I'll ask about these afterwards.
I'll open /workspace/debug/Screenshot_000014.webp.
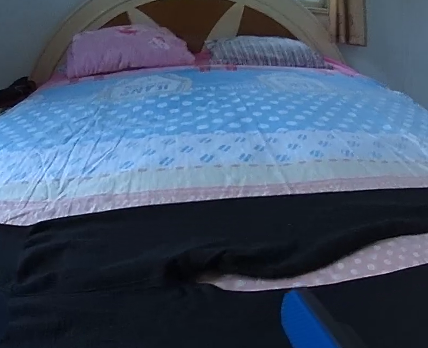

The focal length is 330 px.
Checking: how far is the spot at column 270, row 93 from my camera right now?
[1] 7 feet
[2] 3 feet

2

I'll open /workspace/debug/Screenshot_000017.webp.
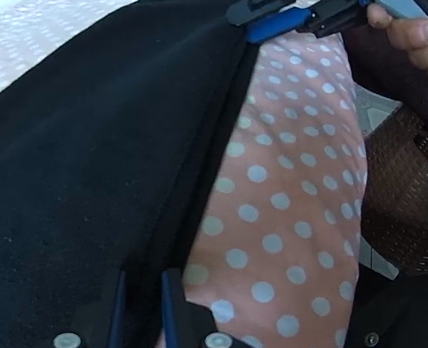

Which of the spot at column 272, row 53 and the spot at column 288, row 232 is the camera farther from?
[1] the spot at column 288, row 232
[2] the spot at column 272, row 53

2

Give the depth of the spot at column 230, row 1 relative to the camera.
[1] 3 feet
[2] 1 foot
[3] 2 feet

2

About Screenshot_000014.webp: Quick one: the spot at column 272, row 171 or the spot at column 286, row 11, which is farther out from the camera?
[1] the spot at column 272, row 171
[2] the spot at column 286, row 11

2

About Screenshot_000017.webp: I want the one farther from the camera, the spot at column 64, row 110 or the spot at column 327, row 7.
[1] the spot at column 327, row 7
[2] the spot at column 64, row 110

1

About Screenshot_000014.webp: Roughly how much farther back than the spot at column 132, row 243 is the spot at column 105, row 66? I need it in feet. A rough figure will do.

3 feet.

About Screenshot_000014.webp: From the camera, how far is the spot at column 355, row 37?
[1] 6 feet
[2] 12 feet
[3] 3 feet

1

